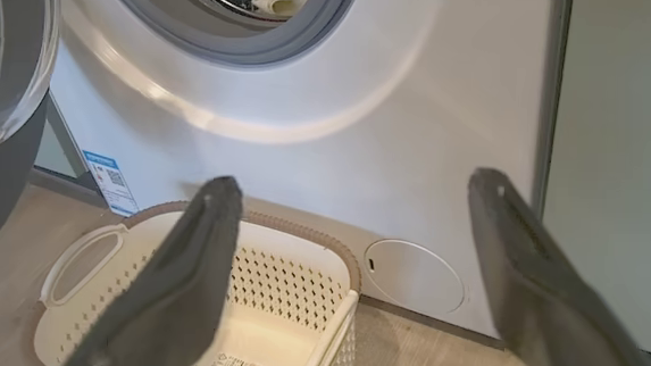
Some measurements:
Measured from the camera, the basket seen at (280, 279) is 64.2 centimeters away.
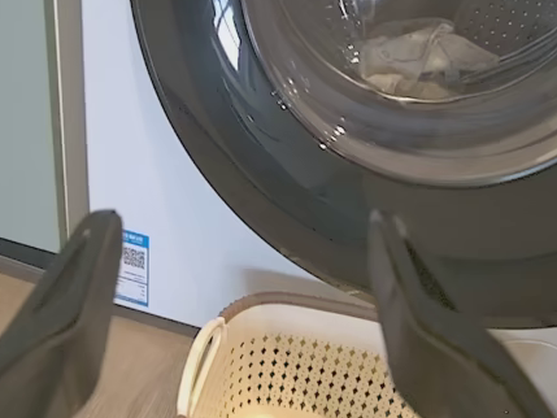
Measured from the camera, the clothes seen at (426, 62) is 51.4 centimeters away.
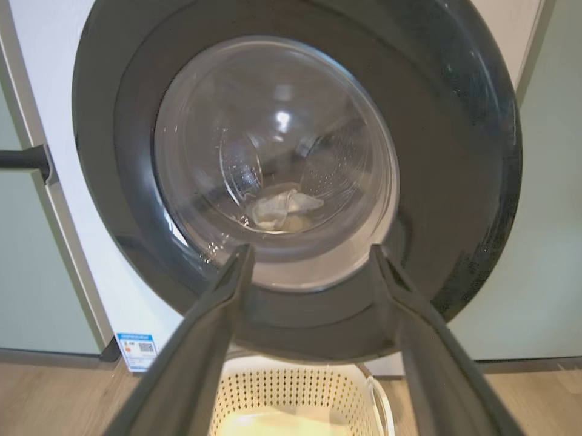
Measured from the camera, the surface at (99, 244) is 48.1 centimeters away.
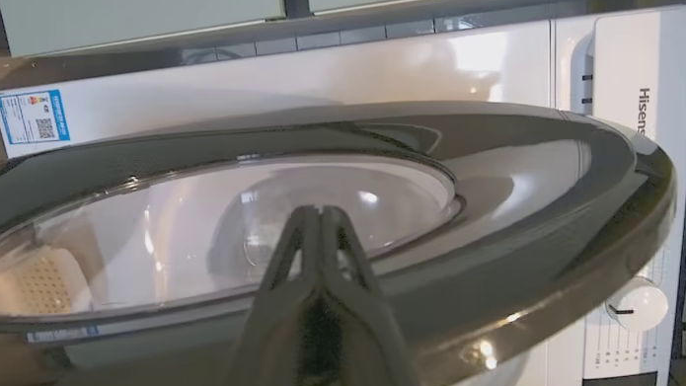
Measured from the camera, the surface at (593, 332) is 52.1 centimeters away.
